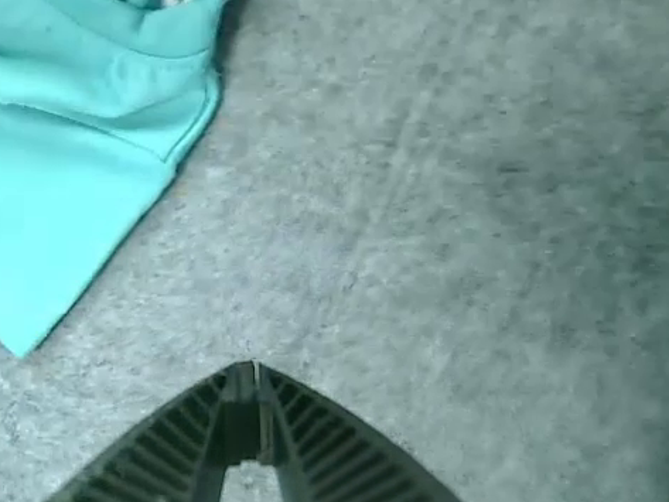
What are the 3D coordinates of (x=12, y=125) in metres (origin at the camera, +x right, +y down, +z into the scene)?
(-0.126, -0.049, 0.245)

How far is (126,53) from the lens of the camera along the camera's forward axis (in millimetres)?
228

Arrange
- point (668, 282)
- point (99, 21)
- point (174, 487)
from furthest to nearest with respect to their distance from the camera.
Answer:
1. point (668, 282)
2. point (99, 21)
3. point (174, 487)

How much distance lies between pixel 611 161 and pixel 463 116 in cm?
5.6

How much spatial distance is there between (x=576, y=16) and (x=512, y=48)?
0.080ft

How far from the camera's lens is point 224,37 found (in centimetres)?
24.8

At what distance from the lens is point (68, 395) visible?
262 millimetres

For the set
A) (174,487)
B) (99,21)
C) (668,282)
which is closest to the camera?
(174,487)

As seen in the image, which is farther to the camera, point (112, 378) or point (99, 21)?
point (112, 378)

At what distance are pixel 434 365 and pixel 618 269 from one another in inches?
3.01

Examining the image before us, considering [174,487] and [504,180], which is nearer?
[174,487]

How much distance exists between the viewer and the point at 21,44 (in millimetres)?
233

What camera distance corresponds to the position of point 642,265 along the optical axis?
245 mm

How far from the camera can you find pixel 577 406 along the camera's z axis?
0.249 metres

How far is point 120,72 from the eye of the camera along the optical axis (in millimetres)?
232

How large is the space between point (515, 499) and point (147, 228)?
0.588 feet

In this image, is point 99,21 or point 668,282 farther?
point 668,282

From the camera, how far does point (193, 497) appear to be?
3.61 inches

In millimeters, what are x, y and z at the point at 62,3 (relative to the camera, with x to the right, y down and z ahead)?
(-92, -84, 215)

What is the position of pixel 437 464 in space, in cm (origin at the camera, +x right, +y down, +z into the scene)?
(4.0, 8.3, 25.0)

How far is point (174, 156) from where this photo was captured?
244 mm

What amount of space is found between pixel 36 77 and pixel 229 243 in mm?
95

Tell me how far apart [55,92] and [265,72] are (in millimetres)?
79
